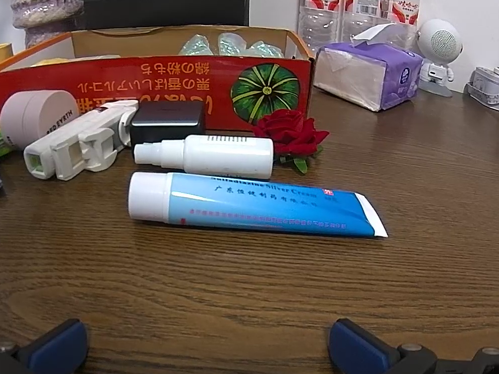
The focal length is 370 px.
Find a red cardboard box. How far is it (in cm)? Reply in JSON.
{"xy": [144, 88], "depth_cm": 30.3}
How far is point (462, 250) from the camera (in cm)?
19.7
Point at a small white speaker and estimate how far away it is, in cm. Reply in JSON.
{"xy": [438, 50], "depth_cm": 47.0}
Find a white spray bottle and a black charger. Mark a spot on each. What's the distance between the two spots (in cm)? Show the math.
White spray bottle: pixel (210, 155), depth ~ 24.2 cm
Black charger: pixel (167, 123), depth ~ 26.3 cm
Offset across the image ~ 4.3 cm
Depth offset = 26.3 - 24.2 = 2.1 cm
Distance = sqrt(offset across the image**2 + depth offset**2) = sqrt(4.3**2 + 2.1**2) = 4.8 cm
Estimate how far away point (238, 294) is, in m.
0.174
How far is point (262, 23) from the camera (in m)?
0.563
